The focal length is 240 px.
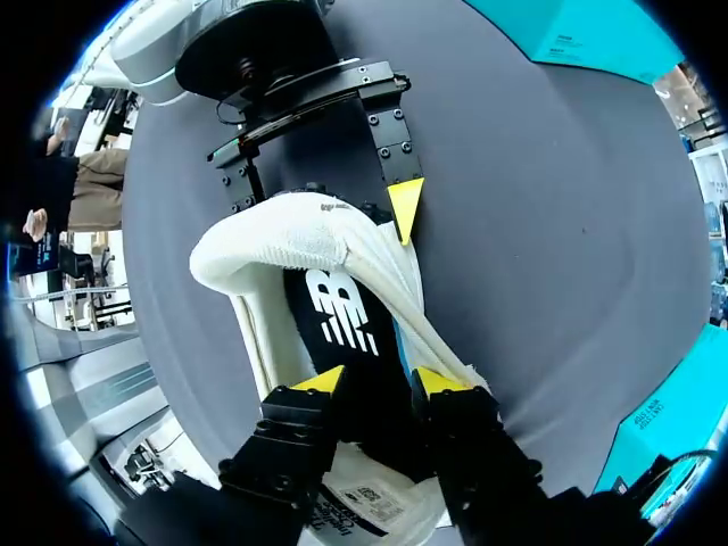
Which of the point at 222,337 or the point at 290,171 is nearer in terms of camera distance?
the point at 290,171

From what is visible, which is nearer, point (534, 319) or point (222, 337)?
point (534, 319)

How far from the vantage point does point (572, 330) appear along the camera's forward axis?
0.144 m

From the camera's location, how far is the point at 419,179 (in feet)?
0.383

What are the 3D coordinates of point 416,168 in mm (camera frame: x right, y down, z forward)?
(18, -58, 115)

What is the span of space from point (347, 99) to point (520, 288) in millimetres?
166

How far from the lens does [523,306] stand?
0.150m

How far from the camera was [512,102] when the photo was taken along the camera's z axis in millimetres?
133

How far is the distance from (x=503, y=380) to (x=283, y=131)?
239mm

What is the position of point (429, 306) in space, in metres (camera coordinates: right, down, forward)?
(0.033, 0.018, 0.162)

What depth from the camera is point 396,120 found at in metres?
0.107

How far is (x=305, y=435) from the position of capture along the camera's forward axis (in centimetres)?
6.7

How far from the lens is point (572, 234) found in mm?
137

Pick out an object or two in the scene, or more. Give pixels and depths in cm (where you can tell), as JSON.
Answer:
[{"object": "black insole", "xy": [341, 312], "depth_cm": 11.1}, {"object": "shoe", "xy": [308, 245]}]

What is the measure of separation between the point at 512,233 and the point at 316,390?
0.152m

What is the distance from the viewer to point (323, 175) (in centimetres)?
16.4

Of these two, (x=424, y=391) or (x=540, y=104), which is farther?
(x=540, y=104)

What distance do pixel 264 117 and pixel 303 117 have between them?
2.5 cm
